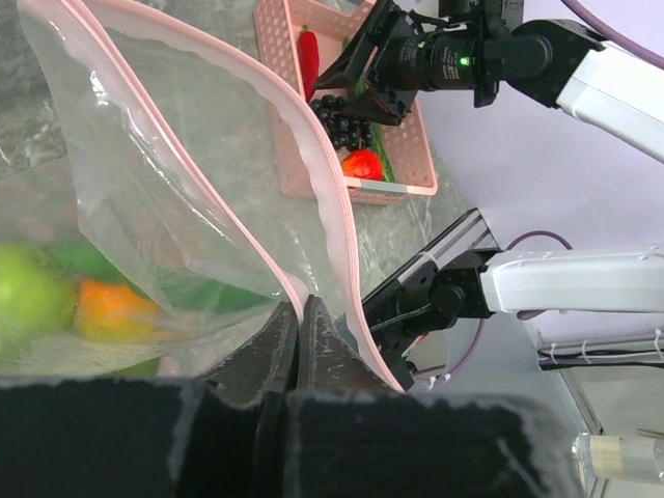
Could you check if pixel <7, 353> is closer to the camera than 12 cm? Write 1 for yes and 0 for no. 0
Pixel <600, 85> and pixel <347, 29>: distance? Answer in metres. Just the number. 0.412
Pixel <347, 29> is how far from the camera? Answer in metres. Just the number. 0.665
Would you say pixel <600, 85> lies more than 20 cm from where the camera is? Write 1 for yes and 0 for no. 1
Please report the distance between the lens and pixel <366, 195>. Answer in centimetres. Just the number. 57.9
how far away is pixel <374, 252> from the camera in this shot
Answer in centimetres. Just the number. 61.9
